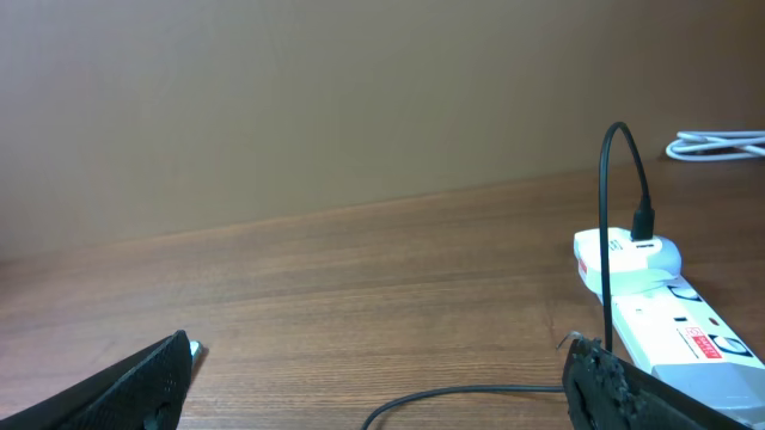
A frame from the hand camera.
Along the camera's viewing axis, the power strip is 25 centimeters out.
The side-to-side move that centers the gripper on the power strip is 20 centimeters right.
